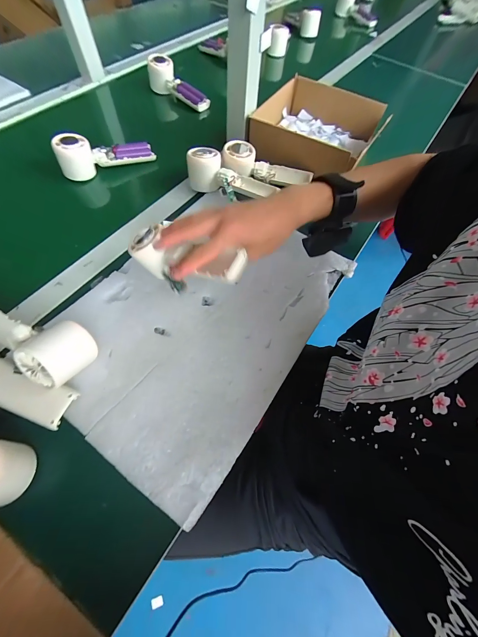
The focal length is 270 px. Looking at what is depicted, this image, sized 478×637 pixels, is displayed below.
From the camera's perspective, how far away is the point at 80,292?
14.64 inches

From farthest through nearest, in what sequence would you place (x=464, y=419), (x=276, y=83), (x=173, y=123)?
(x=276, y=83)
(x=173, y=123)
(x=464, y=419)

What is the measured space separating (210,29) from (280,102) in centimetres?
57.9

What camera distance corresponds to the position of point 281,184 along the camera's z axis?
1.544ft

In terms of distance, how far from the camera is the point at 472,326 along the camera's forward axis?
0.678 ft

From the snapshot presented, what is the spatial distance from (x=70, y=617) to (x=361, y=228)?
0.54 m

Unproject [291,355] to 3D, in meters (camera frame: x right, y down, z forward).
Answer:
(0.066, 0.047, 0.332)

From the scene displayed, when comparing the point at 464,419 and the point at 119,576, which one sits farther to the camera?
the point at 119,576

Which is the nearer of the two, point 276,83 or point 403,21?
point 276,83

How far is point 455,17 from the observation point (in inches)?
39.92

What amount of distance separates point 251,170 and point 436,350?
0.41 meters

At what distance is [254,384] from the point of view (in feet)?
1.05

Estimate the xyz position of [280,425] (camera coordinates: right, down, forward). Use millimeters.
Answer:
(62, 157, 392)

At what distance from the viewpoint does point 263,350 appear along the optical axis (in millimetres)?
339

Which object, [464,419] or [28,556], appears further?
[28,556]

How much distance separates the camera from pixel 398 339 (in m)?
0.26

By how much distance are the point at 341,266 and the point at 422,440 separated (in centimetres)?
27.3

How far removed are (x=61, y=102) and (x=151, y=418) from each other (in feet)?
2.46

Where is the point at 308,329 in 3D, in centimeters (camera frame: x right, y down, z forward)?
(9.2, 1.5, 35.0)

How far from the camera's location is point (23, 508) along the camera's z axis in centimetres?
25.6

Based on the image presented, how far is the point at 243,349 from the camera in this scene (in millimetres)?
338

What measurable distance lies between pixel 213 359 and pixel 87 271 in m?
0.24

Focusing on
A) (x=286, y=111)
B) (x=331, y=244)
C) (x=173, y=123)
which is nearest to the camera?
(x=331, y=244)
